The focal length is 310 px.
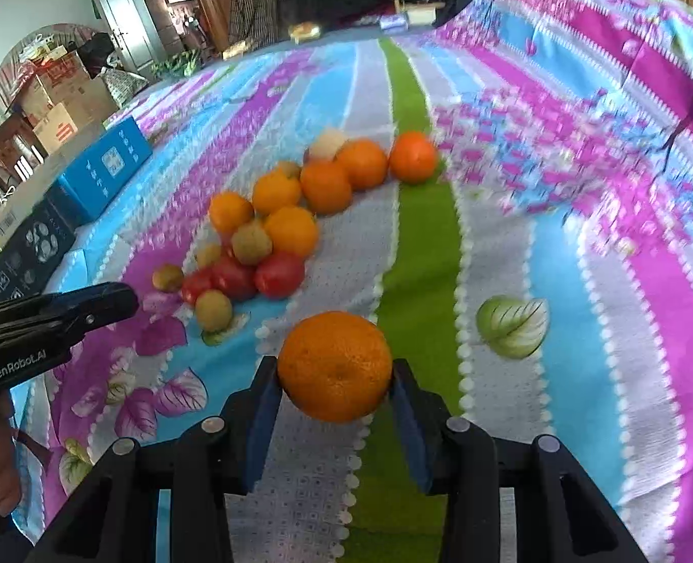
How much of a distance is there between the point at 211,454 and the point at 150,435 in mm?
115

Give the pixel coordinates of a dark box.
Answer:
(26, 258)

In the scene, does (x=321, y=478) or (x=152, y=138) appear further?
(x=152, y=138)

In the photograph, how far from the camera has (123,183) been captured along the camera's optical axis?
0.355 m

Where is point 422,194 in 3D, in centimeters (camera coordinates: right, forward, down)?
(5.8, 22.7, -6.6)

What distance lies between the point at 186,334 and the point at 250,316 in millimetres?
47

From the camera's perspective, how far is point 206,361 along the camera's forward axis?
169 mm

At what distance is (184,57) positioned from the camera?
0.803 metres

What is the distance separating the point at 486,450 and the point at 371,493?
0.226 ft

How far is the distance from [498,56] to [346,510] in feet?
2.450

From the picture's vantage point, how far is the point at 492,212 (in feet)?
0.660

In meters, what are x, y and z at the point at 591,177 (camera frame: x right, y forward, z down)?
(0.209, 0.195, -0.088)

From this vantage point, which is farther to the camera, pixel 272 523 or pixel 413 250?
pixel 413 250

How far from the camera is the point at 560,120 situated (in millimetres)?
282

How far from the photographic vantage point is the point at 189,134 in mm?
416

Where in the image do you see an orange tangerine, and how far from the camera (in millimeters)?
[335,366], 101 millimeters

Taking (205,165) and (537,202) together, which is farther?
(205,165)

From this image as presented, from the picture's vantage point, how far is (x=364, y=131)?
1.033ft

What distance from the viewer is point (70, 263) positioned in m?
0.260
